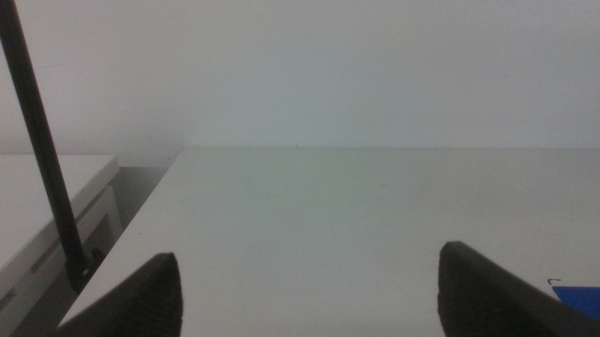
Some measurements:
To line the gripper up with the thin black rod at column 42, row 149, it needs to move 251 mm to the left.
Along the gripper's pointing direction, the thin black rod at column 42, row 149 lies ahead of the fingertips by 290 mm.
